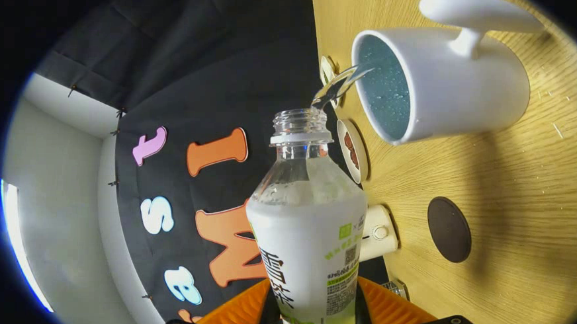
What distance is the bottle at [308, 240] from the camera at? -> 7.9 cm.
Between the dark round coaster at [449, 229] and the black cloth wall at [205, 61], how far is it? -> 129.8 cm.
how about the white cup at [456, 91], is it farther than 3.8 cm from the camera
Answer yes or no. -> Yes.
